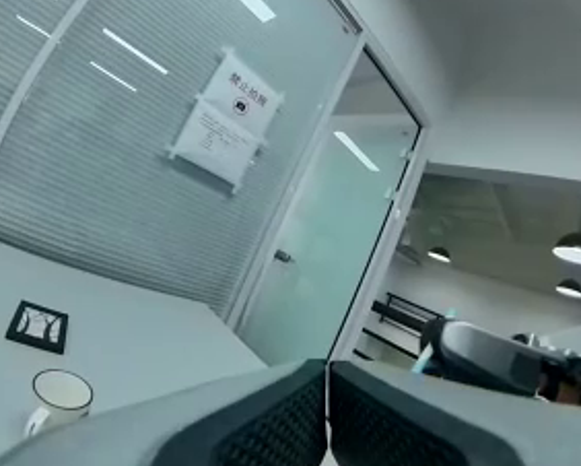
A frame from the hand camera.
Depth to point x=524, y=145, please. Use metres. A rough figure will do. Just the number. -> 1.75
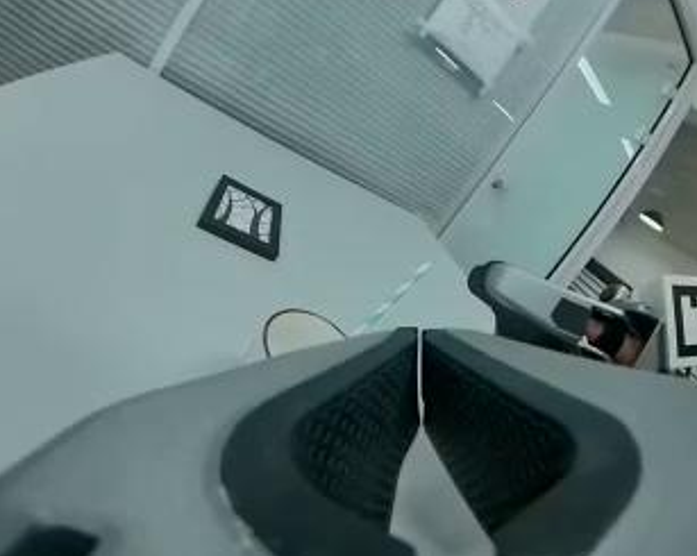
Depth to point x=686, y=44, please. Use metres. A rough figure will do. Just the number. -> 1.01
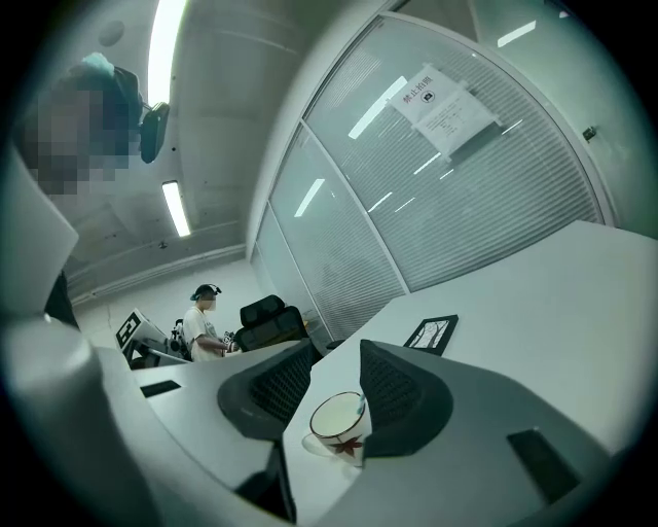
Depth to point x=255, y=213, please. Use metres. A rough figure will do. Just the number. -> 2.36
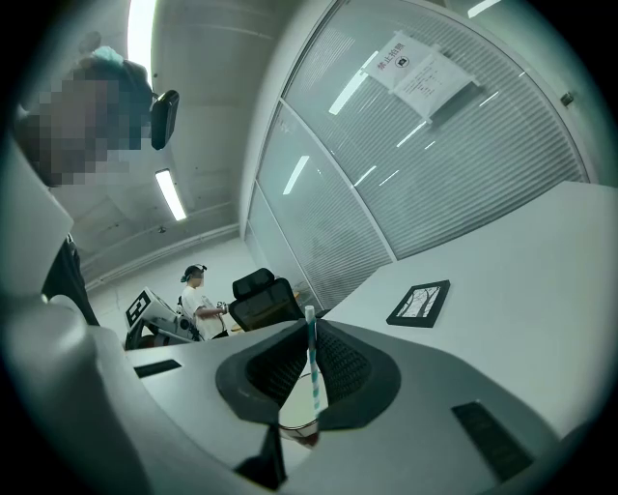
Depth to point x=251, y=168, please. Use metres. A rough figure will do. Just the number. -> 1.83
